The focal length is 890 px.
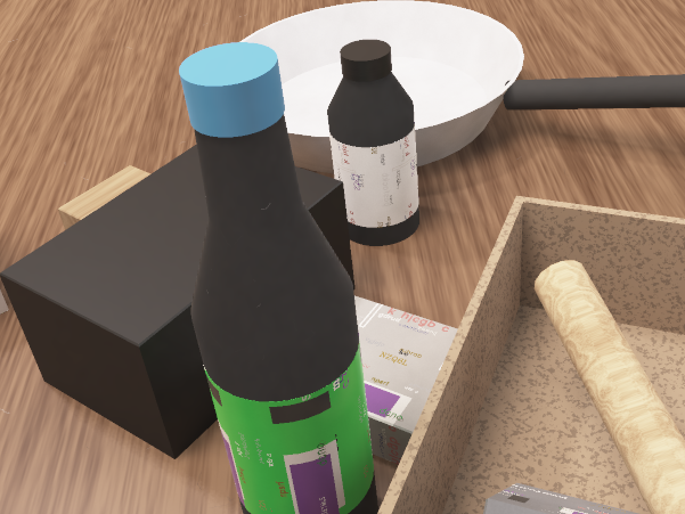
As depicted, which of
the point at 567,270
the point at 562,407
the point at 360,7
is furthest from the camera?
the point at 360,7

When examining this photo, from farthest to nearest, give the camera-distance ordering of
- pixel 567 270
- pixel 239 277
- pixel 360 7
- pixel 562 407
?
pixel 360 7, pixel 562 407, pixel 567 270, pixel 239 277

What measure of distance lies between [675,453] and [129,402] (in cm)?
25.6

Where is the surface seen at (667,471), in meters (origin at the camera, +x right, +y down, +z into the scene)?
(0.121, 0.080, 0.328)

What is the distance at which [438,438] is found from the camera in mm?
371

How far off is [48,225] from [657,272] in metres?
0.411

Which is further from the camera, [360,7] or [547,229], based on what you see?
[360,7]

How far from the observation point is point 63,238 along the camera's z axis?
473 millimetres

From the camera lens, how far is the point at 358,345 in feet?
1.094

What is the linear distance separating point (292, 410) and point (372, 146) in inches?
9.67

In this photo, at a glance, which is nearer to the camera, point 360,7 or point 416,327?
point 416,327

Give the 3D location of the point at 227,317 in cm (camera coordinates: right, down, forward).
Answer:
(-3.9, 2.0, 30.0)

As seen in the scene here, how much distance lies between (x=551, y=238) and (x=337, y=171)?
5.78 inches

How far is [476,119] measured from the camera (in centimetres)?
63.0

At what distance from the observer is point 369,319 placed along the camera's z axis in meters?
0.475

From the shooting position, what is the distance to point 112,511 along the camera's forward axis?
426 mm

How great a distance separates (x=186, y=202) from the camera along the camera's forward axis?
49.0 centimetres

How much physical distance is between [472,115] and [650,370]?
9.21 inches

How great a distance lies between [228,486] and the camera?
0.432 m

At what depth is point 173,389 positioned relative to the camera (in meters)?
0.429

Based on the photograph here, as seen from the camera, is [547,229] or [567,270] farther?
[547,229]

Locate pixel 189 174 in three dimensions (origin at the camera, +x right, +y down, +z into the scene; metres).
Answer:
(-0.088, -0.047, 0.513)

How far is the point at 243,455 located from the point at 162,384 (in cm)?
9.4
